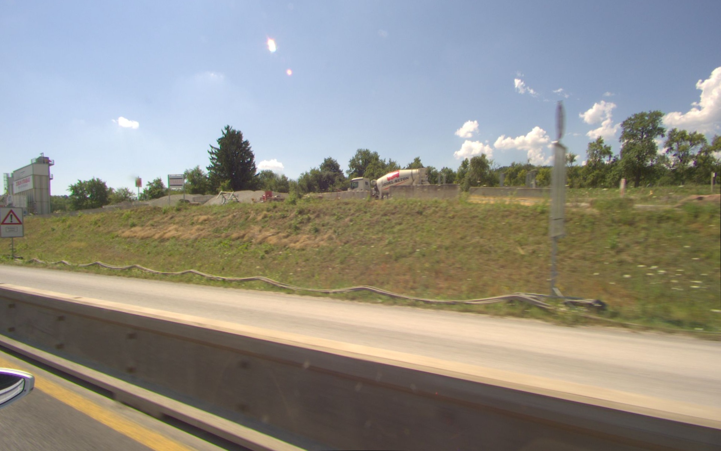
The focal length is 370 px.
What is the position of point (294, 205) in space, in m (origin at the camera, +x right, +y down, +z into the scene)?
(-3.90, -1.53, 21.63)

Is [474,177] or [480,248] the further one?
[474,177]

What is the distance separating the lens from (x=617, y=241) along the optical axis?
38.1 ft

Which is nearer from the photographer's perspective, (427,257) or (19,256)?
(427,257)

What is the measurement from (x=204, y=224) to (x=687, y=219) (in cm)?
2329

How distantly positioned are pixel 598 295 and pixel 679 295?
1744mm

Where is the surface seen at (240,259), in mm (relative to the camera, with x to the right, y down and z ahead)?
(-5441, 1159, 16723)

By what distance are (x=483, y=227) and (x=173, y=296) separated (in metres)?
11.0

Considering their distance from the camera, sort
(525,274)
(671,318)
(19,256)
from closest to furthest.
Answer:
1. (671,318)
2. (525,274)
3. (19,256)

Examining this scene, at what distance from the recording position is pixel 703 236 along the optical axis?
11006 mm

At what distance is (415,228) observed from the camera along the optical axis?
627 inches

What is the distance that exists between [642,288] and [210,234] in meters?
19.9

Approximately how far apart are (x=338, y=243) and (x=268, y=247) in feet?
11.6

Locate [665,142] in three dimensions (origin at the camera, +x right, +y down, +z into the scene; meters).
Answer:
(49.30, -13.96, 59.58)

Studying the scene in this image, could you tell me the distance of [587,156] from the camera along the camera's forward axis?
6946 centimetres

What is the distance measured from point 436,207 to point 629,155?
62133 mm

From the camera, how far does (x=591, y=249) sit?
1184cm

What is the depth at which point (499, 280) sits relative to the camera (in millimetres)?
10953

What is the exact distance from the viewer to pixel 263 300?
8.83m

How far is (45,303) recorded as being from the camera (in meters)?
4.32

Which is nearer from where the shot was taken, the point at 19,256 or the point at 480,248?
the point at 480,248

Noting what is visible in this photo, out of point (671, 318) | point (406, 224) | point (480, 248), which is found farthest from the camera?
point (406, 224)

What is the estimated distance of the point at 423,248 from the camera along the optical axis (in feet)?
45.4
